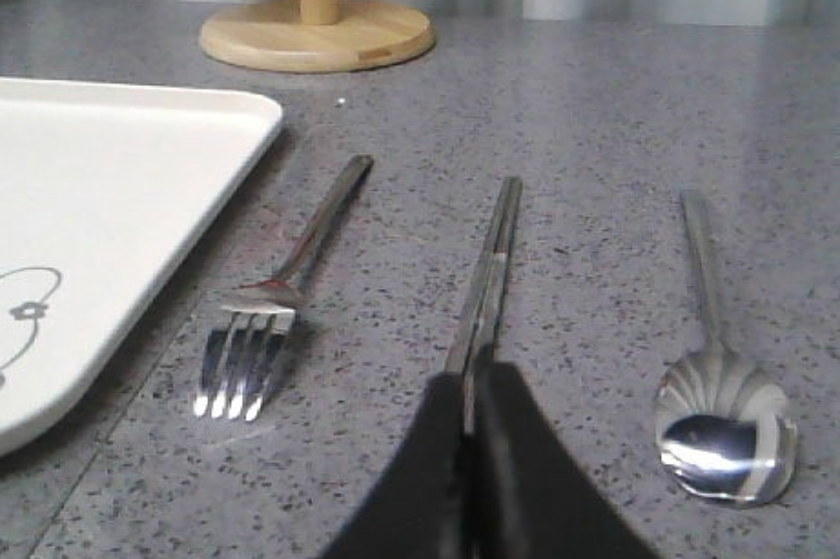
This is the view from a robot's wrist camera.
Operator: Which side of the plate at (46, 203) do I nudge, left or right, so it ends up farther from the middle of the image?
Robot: right
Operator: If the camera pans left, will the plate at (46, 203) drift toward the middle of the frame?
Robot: yes
